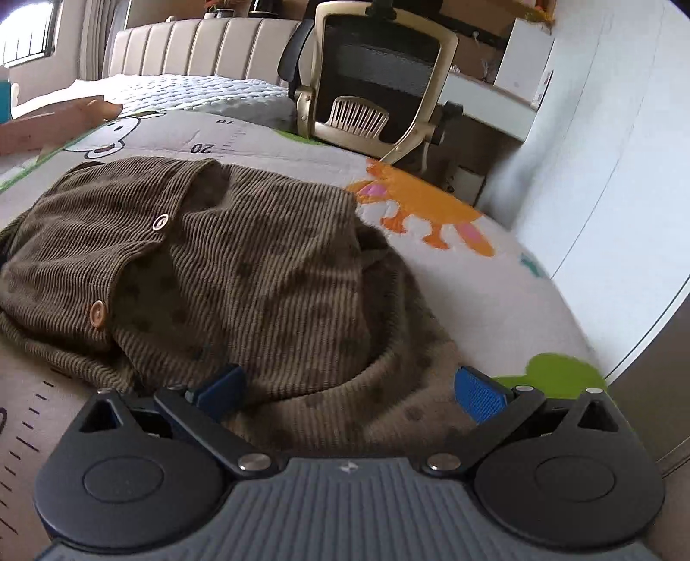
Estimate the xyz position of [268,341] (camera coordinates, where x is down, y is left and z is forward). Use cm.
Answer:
(2.4, 3.9, 15.3)

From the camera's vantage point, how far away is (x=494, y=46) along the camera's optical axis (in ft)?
4.146

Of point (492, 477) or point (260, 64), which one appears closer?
point (492, 477)

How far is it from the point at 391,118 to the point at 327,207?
92.7 cm

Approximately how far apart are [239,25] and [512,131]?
4.457 ft

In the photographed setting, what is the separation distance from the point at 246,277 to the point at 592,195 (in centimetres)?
92.0

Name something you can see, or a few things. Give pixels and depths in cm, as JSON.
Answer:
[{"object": "metal snap", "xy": [160, 222], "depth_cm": 17.1}, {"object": "office chair", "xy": [380, 86], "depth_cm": 91.2}, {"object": "padded headboard", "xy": [194, 48], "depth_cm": 115.4}, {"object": "brown dotted cardigan", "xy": [224, 276], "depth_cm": 16.7}, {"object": "printed quilted mat", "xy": [487, 302], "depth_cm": 27.6}, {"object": "wooden button", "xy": [98, 312], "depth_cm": 12.4}]

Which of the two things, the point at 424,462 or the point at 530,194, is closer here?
the point at 424,462

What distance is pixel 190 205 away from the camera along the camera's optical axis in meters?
0.189

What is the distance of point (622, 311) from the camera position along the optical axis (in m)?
0.510

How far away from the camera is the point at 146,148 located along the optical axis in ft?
1.075

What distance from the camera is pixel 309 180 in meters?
0.361

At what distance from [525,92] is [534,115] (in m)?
0.153

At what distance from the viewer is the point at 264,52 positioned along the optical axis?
1136 millimetres

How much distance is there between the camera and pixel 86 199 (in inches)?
6.72

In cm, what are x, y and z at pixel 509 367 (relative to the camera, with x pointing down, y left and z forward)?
(5.7, -12.3, 21.9)

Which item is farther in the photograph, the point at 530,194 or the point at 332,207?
the point at 530,194

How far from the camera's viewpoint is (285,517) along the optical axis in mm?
42
